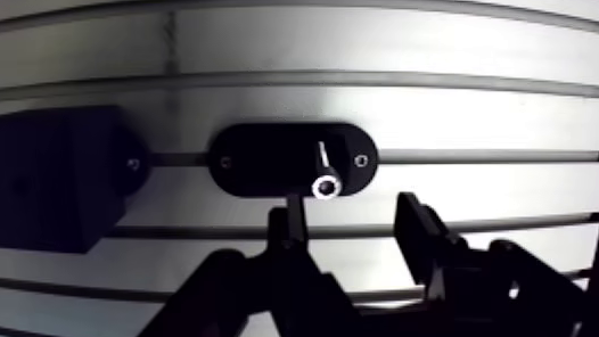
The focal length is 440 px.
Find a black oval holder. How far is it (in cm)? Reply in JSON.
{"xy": [248, 162], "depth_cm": 26.4}
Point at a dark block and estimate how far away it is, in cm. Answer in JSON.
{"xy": [42, 179], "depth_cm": 20.8}
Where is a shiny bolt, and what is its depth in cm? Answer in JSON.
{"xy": [326, 173], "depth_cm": 22.3}
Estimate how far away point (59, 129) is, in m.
0.203
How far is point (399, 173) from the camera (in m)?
0.276
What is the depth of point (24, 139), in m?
0.204
